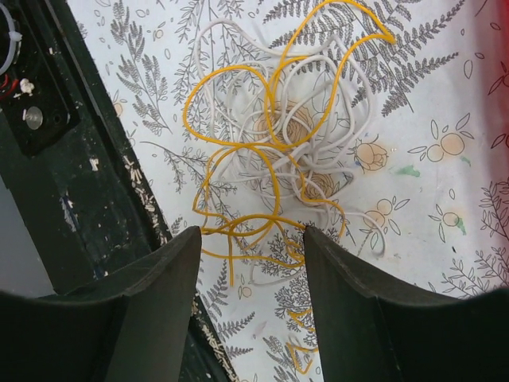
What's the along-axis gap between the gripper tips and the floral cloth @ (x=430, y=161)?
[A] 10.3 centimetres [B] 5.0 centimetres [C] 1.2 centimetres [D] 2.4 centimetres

B

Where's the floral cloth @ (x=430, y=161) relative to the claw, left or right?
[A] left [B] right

B

